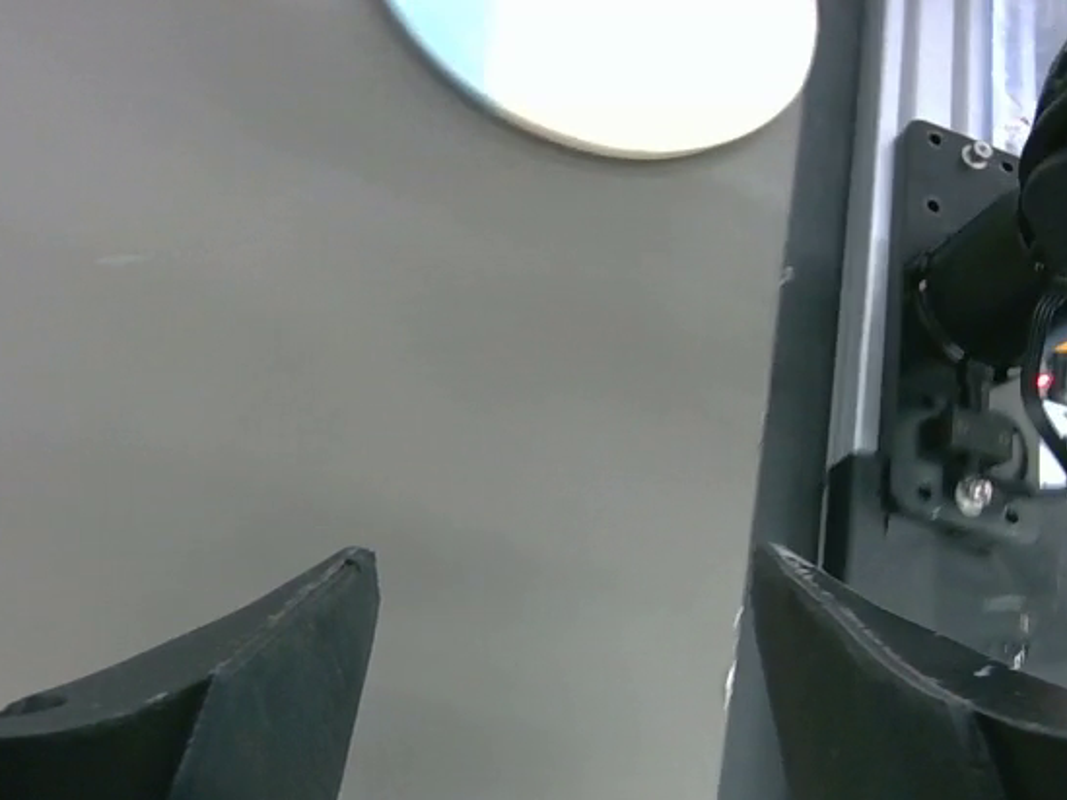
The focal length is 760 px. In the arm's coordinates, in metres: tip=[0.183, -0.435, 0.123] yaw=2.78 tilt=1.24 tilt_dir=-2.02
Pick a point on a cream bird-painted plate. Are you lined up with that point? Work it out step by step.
Cream bird-painted plate: pixel (626, 78)
Where the gripper would land if lowered straight down: (486, 636)
Gap right in the picture ≈ 0.050 m
Gap up in the picture ≈ 0.234 m
Picture right, in the arm's axes = (cos(yaw), sin(yaw)) = (cos(2.78), sin(2.78)) = (-0.935, 0.354)
Picture up, in the arm's axes = (-sin(yaw), cos(yaw)) = (-0.354, -0.935)
Move = gap right × picture right + gap up × picture up = 0.050 × (-0.935, 0.354) + 0.234 × (-0.354, -0.935) = (-0.130, -0.201) m
Target = tip + move = (0.183, -0.435) + (-0.130, -0.201) = (0.053, -0.636) m
Distance to move = √((-0.130)² + (-0.201)²) = 0.239 m
Lined up (within 0.02 m)? 0.239 ≥ 0.02, so no
